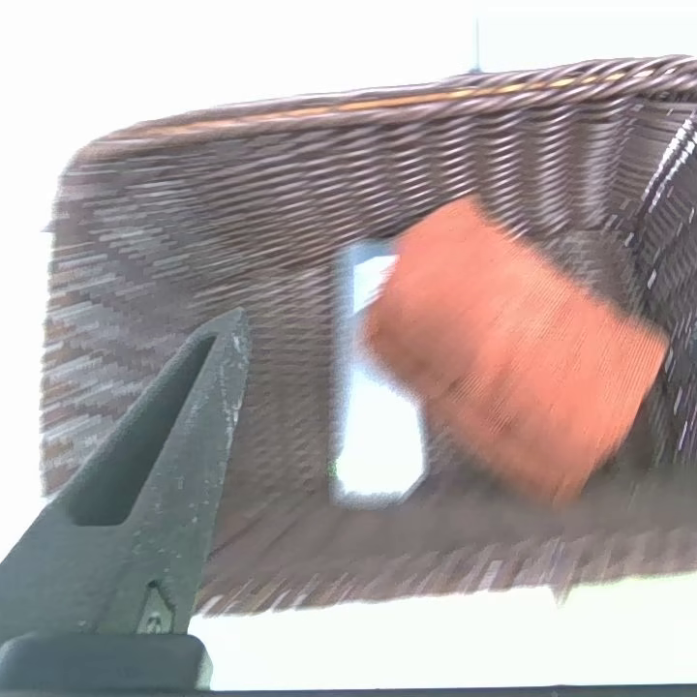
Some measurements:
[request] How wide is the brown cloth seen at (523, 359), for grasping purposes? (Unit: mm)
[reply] 119 millimeters
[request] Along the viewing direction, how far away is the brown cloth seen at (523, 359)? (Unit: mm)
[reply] 260 millimeters
